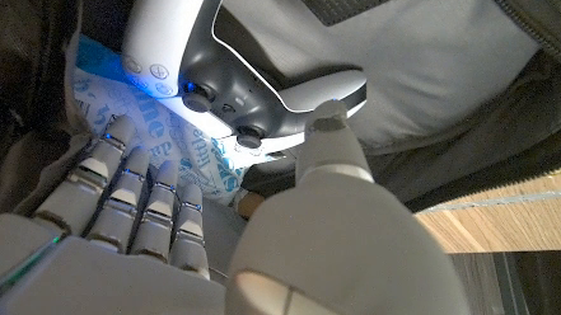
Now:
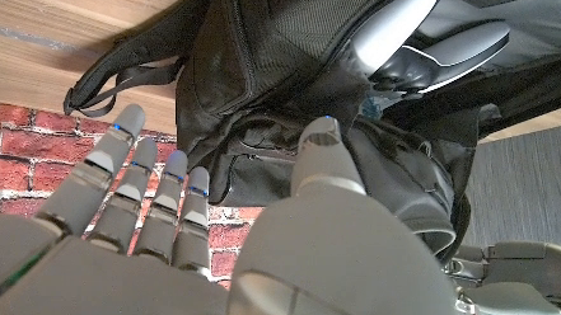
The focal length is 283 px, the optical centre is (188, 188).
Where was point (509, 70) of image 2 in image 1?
[375, 151]
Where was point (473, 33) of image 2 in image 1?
[333, 79]
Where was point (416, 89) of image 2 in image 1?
[256, 132]
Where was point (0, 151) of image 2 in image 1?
out of view
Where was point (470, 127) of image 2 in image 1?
hidden
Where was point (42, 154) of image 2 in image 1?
out of view
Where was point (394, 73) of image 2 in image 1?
[212, 84]
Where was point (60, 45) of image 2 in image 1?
out of view
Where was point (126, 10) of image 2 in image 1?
out of view
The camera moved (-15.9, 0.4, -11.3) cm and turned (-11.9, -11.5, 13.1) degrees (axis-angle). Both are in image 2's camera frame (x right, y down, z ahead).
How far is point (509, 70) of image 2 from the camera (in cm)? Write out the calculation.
In image 1: (375, 151)
Lens distortion: small, but non-square pixels can throw off triangulation
Estimated depth ~ 30.1 cm
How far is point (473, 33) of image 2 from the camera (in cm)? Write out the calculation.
In image 1: (333, 79)
Lens distortion: small, but non-square pixels can throw off triangulation
Estimated depth ~ 26.7 cm
